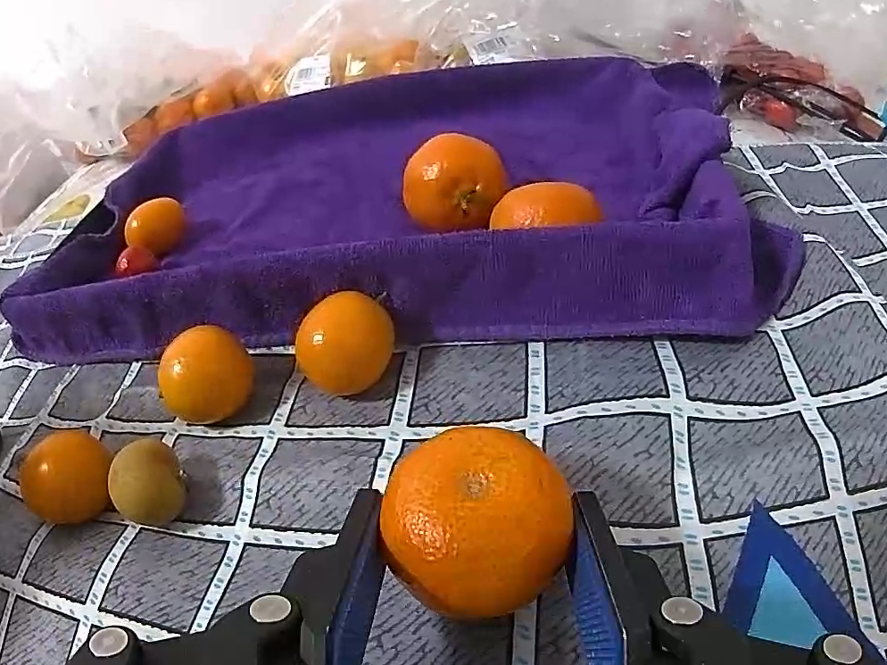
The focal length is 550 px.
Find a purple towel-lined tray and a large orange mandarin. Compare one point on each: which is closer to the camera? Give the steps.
Purple towel-lined tray: pixel (381, 286), depth ~ 17.6 cm
Large orange mandarin: pixel (478, 519), depth ~ 9.7 cm
Depths: 9.7 < 17.6
Closer: large orange mandarin
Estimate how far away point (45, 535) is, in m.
0.144
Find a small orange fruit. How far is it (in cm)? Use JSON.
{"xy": [155, 226], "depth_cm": 24.7}
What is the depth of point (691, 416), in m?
0.149
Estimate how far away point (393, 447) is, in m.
0.161
